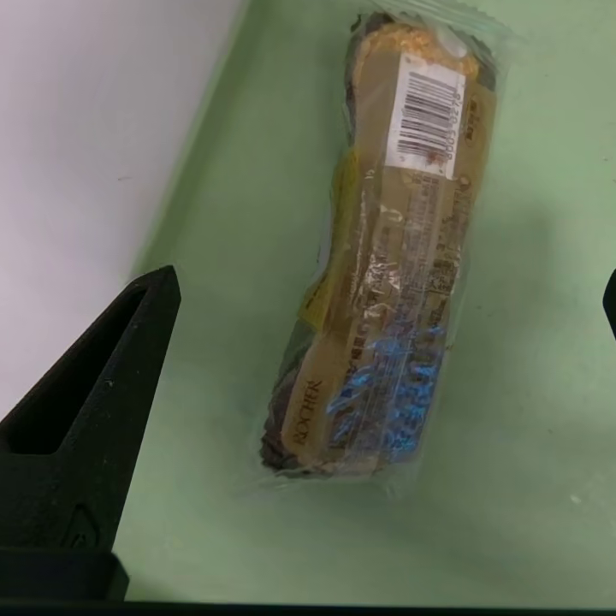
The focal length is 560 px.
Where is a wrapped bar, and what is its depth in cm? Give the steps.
Location: (388, 257)
Edge pixels: (330, 230), (462, 259)
Apparent size = sqrt((462 - 330)^2 + (259 - 230)^2) = 135 px
Real size ≈ 3.2 cm
Depth = focal length * real size / apparent size = 560 * 3.2 / 135 = 13.3 cm
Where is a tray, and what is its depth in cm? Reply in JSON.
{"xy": [577, 531], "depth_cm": 16.0}
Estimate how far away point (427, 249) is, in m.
0.13
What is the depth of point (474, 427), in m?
0.16
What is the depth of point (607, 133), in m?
0.15
